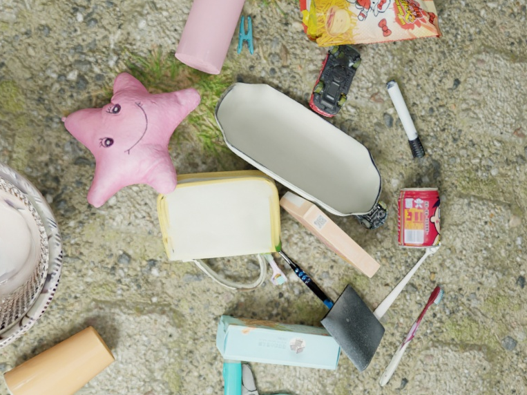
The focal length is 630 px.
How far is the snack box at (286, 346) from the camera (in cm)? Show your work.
Edges: (216, 337), (340, 353)
Actual span ≈ 18.5 cm
Span in the image = √((340 - 216)² + (353 - 337)²) = 125 px
Distance = focal length · actual span / span in the image = 630 · 18.5 / 125 = 93.2 cm
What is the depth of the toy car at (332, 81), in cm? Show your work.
Edges: (348, 45), (321, 115)
Actual span ≈ 11.3 cm
Span in the image = √((348 - 321)² + (115 - 45)²) = 75 px
Distance = focal length · actual span / span in the image = 630 · 11.3 / 75 = 94.9 cm
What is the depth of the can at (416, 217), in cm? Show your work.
Edges: (418, 188), (418, 247)
Actual span ≈ 9.3 cm
Span in the image = 247 - 188 = 59 px
Distance = focal length · actual span / span in the image = 630 · 9.3 / 59 = 99.3 cm
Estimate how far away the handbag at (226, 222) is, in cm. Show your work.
Edges: (160, 229), (280, 229)
Actual span ≈ 17.2 cm
Span in the image = 280 - 160 = 120 px
Distance = focal length · actual span / span in the image = 630 · 17.2 / 120 = 90.3 cm
